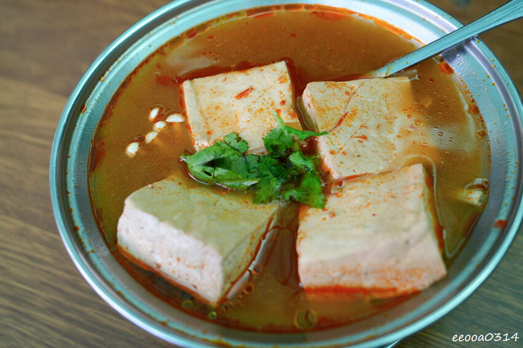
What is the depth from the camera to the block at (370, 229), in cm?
25.8
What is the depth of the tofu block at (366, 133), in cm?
29.5
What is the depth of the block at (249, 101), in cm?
30.8
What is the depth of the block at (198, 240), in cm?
26.4
